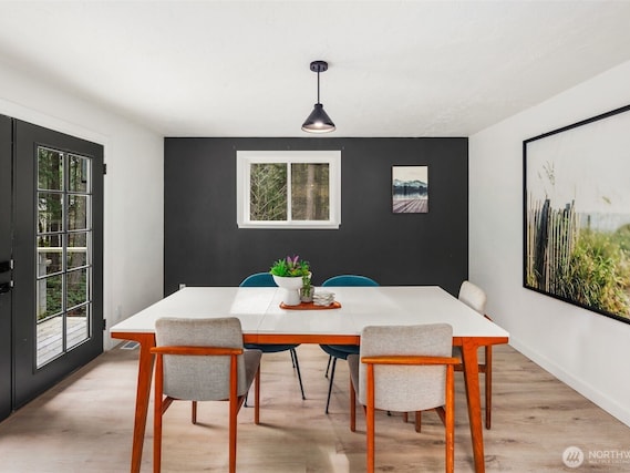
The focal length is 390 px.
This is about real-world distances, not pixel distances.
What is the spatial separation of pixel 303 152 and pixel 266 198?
2.49 feet

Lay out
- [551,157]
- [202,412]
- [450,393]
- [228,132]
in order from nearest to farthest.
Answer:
[450,393]
[202,412]
[551,157]
[228,132]

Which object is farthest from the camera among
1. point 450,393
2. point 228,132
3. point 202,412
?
point 228,132

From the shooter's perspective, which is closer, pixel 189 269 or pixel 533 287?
pixel 533 287

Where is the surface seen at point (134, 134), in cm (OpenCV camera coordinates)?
(-193, -109, 419)

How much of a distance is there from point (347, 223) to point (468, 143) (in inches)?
71.4

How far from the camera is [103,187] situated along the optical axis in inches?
142

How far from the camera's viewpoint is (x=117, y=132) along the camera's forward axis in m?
3.86

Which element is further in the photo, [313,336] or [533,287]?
[533,287]

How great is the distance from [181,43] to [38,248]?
1806mm

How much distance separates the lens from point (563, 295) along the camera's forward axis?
10.4ft

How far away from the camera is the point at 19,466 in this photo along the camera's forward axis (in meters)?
2.05

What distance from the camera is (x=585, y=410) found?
270cm

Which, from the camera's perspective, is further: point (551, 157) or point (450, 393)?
point (551, 157)

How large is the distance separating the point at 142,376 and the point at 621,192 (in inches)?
122

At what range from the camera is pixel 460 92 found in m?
3.17

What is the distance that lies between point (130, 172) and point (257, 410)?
2.86 meters

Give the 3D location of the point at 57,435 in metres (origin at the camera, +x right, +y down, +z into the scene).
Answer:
(-1.54, 1.19, 2.33)

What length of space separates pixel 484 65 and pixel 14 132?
3.11m

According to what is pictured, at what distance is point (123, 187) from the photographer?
396 centimetres

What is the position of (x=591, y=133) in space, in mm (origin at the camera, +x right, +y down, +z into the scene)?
(1966, -732, 2825)

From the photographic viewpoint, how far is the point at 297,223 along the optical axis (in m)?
4.95

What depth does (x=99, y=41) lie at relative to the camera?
2217mm
